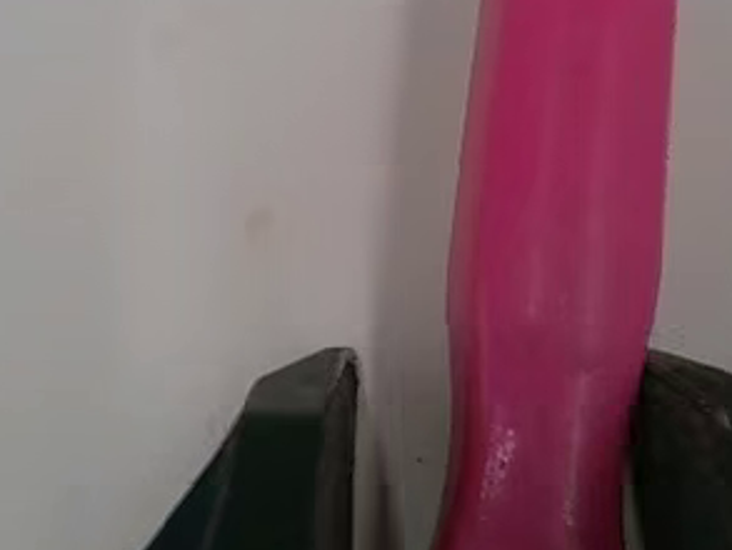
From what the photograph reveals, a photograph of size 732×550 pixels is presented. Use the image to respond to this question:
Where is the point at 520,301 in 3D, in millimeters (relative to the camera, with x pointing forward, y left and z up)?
(88, -14, -2)

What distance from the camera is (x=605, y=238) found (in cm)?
8.9

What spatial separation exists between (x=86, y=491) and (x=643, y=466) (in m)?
0.057

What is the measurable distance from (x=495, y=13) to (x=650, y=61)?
17 millimetres

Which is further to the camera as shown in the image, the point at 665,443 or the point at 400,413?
the point at 400,413

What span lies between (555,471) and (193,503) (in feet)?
0.100

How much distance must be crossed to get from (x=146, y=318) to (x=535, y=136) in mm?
48

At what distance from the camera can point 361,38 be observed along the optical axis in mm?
123

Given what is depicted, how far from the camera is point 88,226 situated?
11.6 cm

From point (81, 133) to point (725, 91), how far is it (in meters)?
0.077

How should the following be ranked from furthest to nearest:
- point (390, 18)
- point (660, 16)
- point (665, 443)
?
point (390, 18), point (660, 16), point (665, 443)

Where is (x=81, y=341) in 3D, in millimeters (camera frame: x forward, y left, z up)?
(111, 31, -7)

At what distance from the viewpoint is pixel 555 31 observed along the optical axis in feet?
0.321

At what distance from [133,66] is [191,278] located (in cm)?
2.9

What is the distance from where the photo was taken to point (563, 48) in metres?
0.097

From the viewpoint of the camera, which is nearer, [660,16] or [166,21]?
[660,16]

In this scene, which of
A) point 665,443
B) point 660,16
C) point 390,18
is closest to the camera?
point 665,443

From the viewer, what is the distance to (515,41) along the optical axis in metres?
0.099

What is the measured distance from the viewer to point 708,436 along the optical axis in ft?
0.238

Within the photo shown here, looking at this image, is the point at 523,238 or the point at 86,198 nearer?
the point at 523,238

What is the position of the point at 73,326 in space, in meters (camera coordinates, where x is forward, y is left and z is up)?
(0.111, 0.032, -0.006)

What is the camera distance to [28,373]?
11.0cm

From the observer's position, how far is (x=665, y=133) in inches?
3.83
